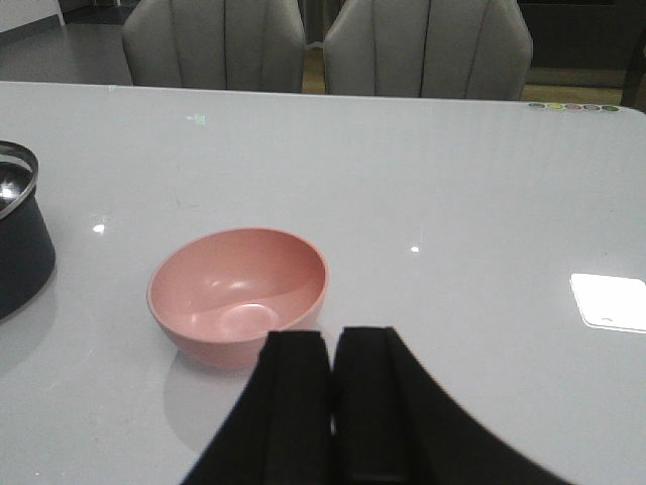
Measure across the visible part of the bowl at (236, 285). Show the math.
Real size: about 13.0 cm
Edge pixels: (170, 337), (310, 244)
Apparent size = sqrt((310 - 170)^2 + (337 - 244)^2) = 168 px
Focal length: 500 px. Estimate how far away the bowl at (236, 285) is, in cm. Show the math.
Depth = focal length * real size / apparent size = 500 * 13.0 / 168 = 38.7 cm
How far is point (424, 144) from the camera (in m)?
0.706
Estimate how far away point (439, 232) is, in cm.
52.4
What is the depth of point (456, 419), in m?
0.082
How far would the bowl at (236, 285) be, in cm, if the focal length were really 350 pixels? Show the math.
Depth = focal length * real size / apparent size = 350 * 13.0 / 168 = 27.1 cm
